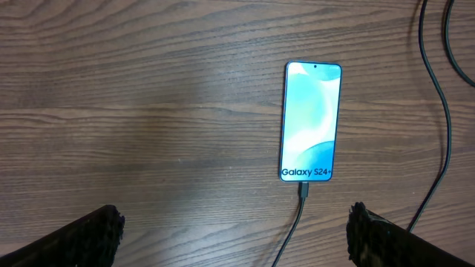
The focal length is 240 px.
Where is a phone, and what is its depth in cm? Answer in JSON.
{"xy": [312, 77], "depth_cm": 30.8}
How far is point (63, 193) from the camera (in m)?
0.29
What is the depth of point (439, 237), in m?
0.39
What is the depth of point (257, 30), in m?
0.30
